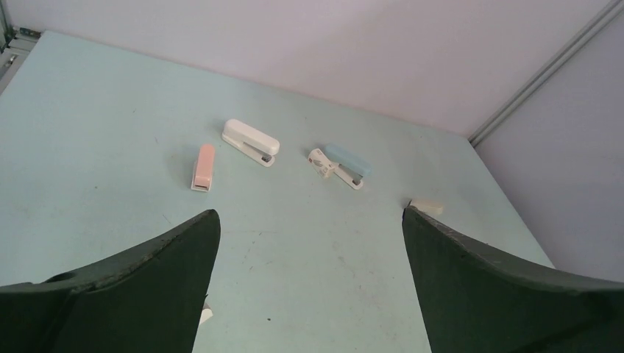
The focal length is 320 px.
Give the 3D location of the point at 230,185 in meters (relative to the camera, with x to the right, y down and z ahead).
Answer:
(-0.134, 0.013, 0.513)

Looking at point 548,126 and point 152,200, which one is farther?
point 548,126

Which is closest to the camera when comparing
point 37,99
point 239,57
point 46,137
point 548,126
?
point 46,137

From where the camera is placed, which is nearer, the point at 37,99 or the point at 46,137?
the point at 46,137

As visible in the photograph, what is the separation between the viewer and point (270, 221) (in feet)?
1.646

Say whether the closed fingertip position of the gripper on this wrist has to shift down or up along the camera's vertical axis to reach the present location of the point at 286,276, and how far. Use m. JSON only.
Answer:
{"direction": "down", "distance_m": 0.124}

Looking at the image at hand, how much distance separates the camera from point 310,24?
2.130 feet

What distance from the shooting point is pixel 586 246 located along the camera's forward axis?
29.71 inches

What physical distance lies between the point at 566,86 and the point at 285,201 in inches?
32.37

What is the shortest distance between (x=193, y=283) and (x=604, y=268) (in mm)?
950

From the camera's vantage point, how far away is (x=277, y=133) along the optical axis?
0.644m

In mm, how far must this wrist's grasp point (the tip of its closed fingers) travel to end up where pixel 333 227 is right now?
406

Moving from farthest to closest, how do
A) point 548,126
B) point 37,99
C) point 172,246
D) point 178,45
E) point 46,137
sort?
point 548,126 > point 178,45 > point 37,99 > point 46,137 > point 172,246

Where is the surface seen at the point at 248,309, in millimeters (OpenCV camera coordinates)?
(-83, 168, 402)

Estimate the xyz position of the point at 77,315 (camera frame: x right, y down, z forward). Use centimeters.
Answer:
(-4.5, 2.6, 6.0)

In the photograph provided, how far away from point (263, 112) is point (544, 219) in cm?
78.7

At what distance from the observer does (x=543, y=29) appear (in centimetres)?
76.6

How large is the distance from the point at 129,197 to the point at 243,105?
1.004 ft

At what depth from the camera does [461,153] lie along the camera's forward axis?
3.078 ft

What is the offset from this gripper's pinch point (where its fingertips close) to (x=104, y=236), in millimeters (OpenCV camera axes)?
(-255, 54, 236)

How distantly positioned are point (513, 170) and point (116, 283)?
107.0cm

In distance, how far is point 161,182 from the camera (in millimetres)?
464

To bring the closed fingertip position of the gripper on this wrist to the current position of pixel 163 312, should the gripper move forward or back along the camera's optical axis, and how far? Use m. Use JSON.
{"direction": "back", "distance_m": 0.055}

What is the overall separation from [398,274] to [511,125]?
68.9cm

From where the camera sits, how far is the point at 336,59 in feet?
2.372

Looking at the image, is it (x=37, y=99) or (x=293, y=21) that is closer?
(x=37, y=99)

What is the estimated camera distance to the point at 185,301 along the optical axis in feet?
0.357
